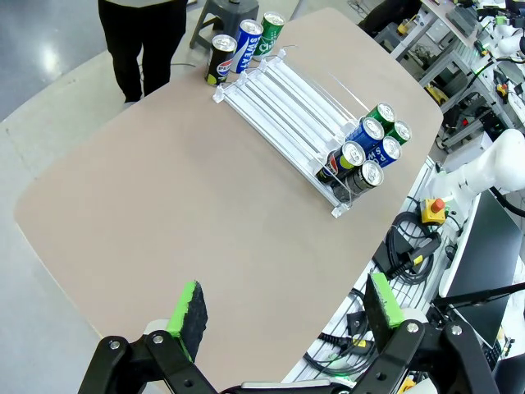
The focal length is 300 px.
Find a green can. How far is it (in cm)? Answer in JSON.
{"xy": [402, 131], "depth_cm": 58.5}
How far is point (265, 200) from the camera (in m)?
0.589
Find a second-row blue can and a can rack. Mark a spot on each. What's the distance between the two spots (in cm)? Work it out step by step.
Second-row blue can: pixel (369, 133), depth ≈ 54.7 cm
Can rack: pixel (298, 116), depth ≈ 67.8 cm
Offset across the image ≈ 14.1 cm
Depth offset = 67.8 - 54.7 = 13.1 cm
Distance = √(offset across the image² + depth offset²) = √(14.1² + 13.1²) = 19.2 cm
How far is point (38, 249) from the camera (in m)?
0.420
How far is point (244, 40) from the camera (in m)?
0.575
